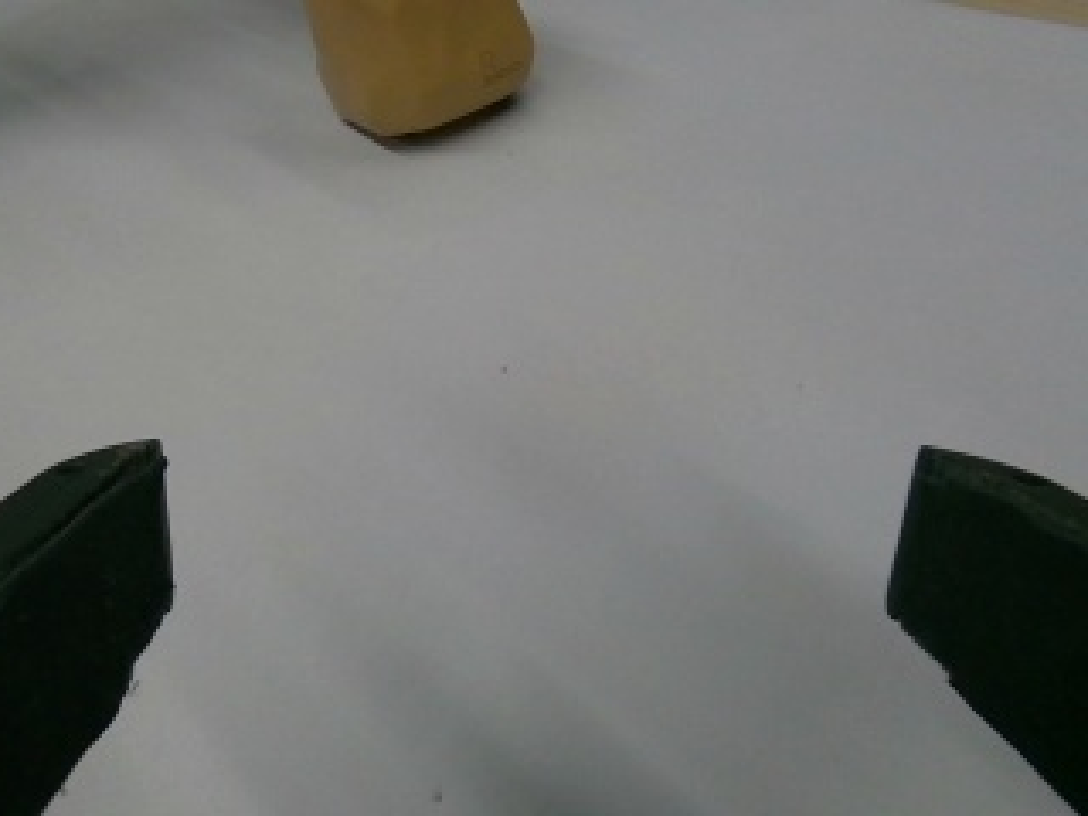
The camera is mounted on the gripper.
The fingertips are 60 millimeters off the table.
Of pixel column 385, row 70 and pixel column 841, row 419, pixel column 841, row 419 is lower.
